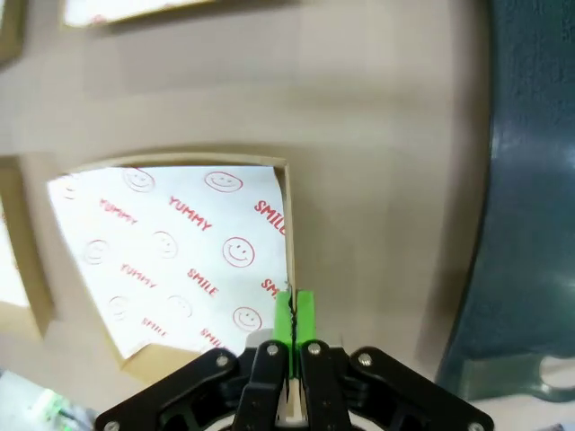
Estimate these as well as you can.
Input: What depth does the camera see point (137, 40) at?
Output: 0.143 metres
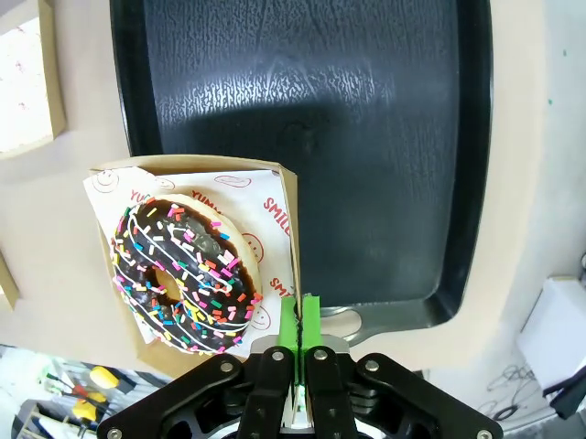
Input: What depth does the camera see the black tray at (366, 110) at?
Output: 0.242 metres
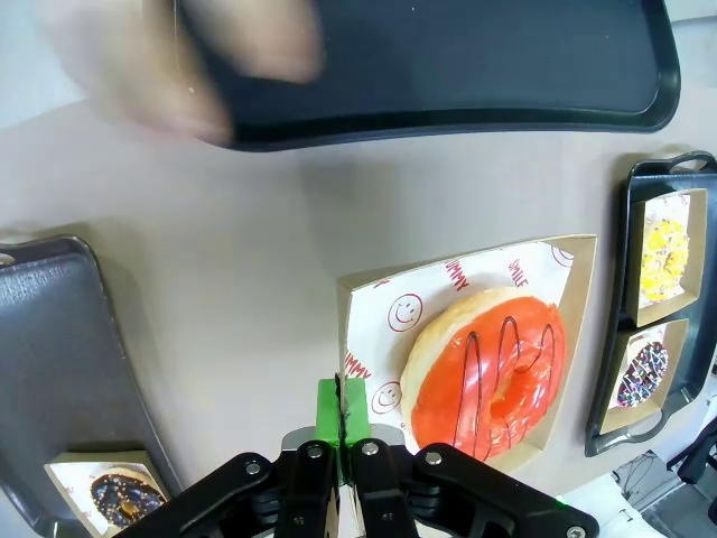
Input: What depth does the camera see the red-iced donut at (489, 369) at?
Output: 0.160 metres
